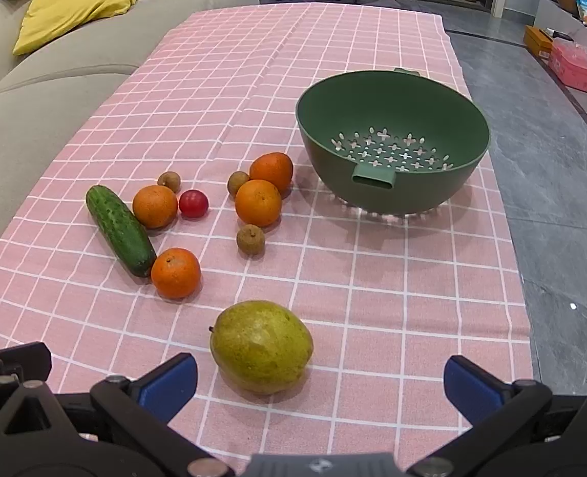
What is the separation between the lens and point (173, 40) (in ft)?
2.583

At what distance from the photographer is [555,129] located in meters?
1.191

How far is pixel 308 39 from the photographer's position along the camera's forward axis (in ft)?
2.323

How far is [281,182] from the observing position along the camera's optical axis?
0.382 meters

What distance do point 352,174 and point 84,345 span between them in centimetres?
27.9

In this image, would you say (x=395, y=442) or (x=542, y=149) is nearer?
(x=395, y=442)

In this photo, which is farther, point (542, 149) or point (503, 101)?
point (503, 101)

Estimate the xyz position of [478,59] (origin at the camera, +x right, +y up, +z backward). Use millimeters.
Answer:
(900, 917, -1609)

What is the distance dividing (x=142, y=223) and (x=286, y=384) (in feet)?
0.732

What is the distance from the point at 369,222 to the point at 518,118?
1.244 metres

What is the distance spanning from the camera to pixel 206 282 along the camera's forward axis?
0.336 metres

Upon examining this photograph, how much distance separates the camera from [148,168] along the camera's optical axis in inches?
17.85

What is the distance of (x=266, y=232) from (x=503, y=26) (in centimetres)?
265.3

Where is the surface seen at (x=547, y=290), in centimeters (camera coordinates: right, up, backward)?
(59.7, -11.3, -75.6)

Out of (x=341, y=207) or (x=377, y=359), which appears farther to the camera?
(x=341, y=207)

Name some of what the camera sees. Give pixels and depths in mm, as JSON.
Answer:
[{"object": "fat yellow-green pear", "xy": [261, 346], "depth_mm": 231}, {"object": "dark green colander bowl", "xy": [430, 101], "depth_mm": 414}, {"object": "pink cloth", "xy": [379, 291], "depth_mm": 319}]

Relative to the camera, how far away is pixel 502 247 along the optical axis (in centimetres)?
34.1

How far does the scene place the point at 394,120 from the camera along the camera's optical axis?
449 mm
